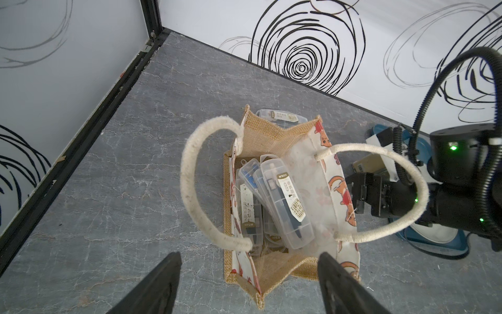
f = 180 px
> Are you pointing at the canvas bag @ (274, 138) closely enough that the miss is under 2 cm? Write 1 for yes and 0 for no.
0
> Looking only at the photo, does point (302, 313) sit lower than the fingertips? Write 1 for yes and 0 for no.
1
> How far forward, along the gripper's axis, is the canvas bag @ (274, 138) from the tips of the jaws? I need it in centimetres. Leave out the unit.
19.3
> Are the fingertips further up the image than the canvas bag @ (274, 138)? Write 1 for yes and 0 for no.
0
